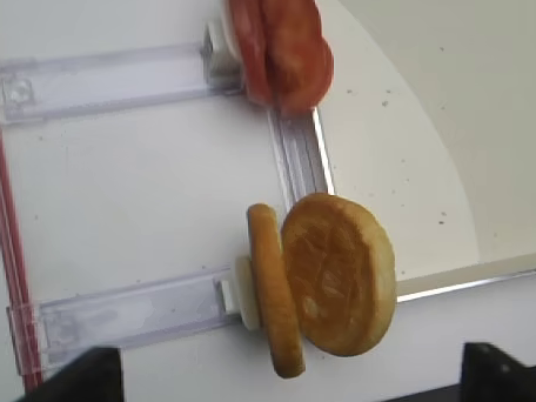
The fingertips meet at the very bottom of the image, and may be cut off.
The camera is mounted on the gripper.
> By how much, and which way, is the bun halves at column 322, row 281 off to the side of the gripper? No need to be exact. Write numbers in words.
Two centimetres right
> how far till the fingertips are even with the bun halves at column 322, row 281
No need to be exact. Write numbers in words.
Eighteen centimetres
